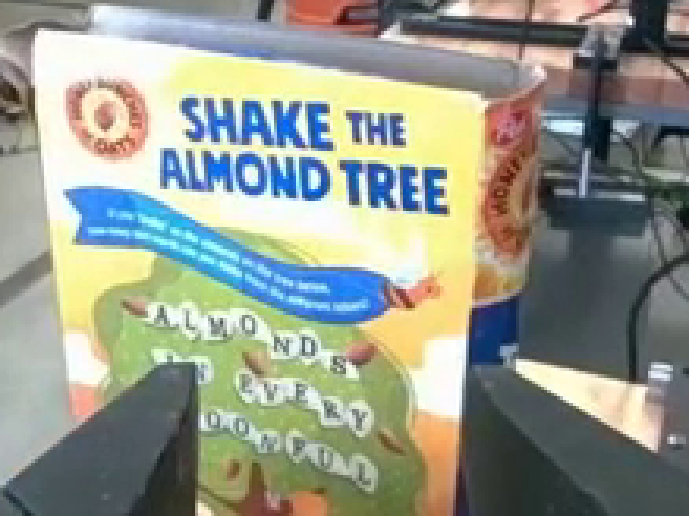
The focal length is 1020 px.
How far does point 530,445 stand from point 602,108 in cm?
160.2

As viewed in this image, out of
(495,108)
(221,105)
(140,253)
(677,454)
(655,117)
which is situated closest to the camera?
(495,108)

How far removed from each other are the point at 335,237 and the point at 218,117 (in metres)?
0.062

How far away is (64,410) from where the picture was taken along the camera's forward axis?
215.0 cm

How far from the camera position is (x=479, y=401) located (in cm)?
10.2

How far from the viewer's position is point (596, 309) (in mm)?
2429

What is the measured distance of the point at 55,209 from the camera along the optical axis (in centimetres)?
43.0

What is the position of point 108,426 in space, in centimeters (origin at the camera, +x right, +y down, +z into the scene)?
(-2.0, 1.4, 8.7)

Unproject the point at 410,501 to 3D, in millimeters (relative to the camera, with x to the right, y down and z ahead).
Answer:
(26, 98, 418)

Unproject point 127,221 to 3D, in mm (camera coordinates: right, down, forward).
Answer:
(-90, -15, 417)

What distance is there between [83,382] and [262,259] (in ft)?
0.435

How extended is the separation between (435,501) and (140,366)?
5.58 inches

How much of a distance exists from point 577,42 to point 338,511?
1383mm

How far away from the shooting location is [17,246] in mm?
2844

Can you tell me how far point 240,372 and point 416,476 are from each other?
83mm

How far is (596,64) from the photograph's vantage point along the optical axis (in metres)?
1.600

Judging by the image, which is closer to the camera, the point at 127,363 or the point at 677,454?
the point at 127,363

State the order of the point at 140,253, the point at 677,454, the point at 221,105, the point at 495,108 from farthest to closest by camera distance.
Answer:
the point at 677,454 > the point at 140,253 > the point at 221,105 > the point at 495,108

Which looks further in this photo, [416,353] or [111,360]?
[111,360]

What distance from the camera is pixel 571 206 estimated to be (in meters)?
2.789

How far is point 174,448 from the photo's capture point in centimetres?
8.5

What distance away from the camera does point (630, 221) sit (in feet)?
8.994
